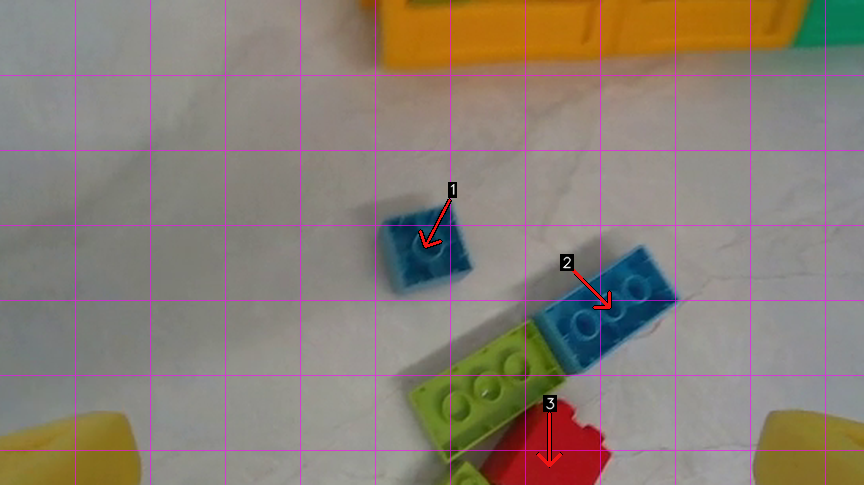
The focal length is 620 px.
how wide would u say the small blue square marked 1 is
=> 35 mm
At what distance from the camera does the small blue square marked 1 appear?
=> Approximately 273 mm.
